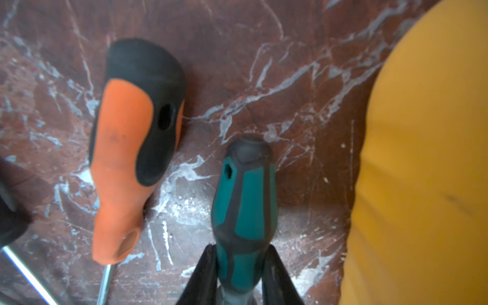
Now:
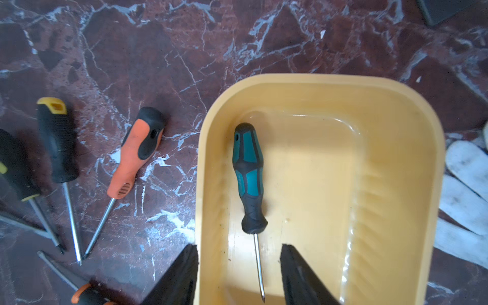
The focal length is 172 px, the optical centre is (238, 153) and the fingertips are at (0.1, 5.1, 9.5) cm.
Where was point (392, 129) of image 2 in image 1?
out of view
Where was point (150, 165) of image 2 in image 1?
[168, 181]
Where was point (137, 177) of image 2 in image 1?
[147, 208]
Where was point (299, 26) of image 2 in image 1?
out of view
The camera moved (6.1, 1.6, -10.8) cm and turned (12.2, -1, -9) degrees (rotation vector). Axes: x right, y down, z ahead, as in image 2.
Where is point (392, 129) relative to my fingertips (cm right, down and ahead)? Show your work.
Same point in image 1: out of view, so can't triangulate
Estimated depth ≈ 13.9 cm
Right of the camera = (x - centre x) · depth / focal length = (392 - 238) · 13.9 / 172 = 12.4 cm
Down from the camera = (y - centre y) · depth / focal length = (129 - 153) · 13.9 / 172 = -1.9 cm
From the fingertips = (right, down, depth) - fingertips = (12.4, -1.9, 13.9) - (0.1, 5.1, 9.5) = (12.3, -7.0, 4.4) cm
If I closed now, would that point be between the fingertips? no
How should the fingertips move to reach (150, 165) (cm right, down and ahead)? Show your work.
Same point in image 1: (168, 181)
Lens distortion: small
Corrected for the turn = (168, 181) rotated by (-12.2, 1, 9) degrees = (161, 208)
Shift in y = 208 - 165 = 43 px
Pixels from centre = 208 - 153 = 55 px
Depth = (focal length · move down - pixels from centre · move ahead) / shift = (172 · 1.6 - 55 · (-10.8)) / 43 = (275.2 - (-594)) / 43 = 869.2 / 43 = 20.2 cm
Right of the camera = (x - centre x) · depth / focal length = (150 - 238) · 20.2 / 172 = -10.3 cm
Down from the camera = (y - centre y) · depth / focal length = (165 - 153) · 20.2 / 172 = 1.4 cm
From the fingertips = (right, down, depth) - fingertips = (-10.3, 1.4, 20.2) - (0.1, 5.1, 9.5) = (-10.4, -3.7, 10.7) cm
If I closed now, would that point be between the fingertips? no
